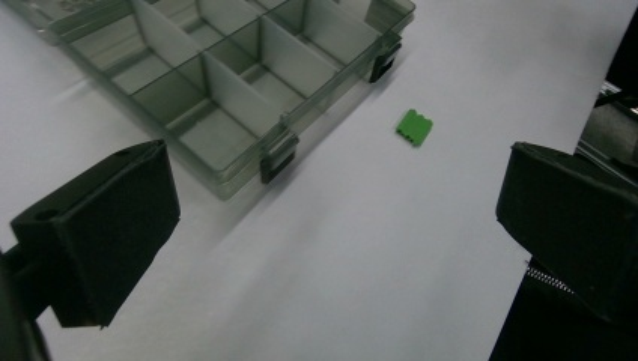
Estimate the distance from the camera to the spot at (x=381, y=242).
196 mm

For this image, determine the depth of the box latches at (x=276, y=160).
179 mm

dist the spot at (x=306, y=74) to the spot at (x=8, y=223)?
182 mm

